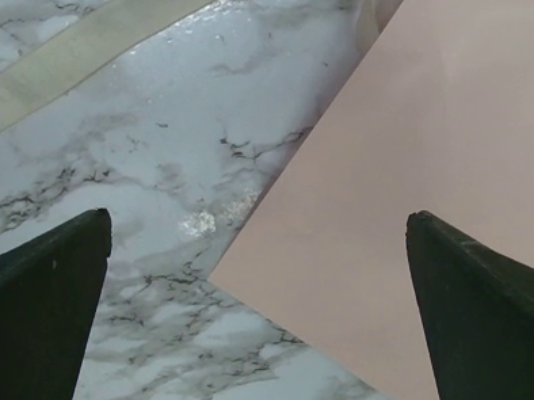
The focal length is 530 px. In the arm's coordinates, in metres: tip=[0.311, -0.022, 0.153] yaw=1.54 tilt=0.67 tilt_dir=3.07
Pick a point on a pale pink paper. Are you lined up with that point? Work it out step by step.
Pale pink paper: pixel (526, 102)
Going straight down, the gripper lands at: (259, 137)
Error right in the image ≈ 0.143 m
Error up in the image ≈ 0.018 m
Image right, in the arm's axes = (cos(yaw), sin(yaw)) = (cos(1.54), sin(1.54)) = (0.031, 1.000)
Image up, in the arm's axes = (-sin(yaw), cos(yaw)) = (-1.000, 0.031)
Move = error right * image right + error up * image up = 0.143 * (0.031, 1.000) + 0.018 * (-1.000, 0.031) = (-0.014, 0.144) m
Target = tip + move = (0.311, -0.022) + (-0.014, 0.144) = (0.297, 0.122) m
Length of the move = sqrt((-0.014)^2 + 0.144^2) = 0.145 m
Lined up (within 0.02 m)? 0.145 >= 0.02, so no
